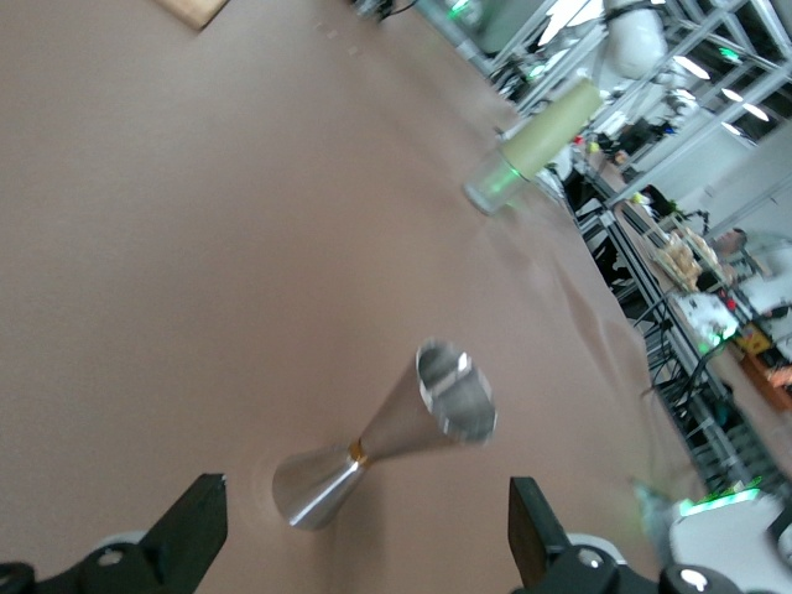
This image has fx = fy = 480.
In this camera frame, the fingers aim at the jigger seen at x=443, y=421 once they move up.
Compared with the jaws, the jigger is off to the right.
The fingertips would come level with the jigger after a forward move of 3 cm.
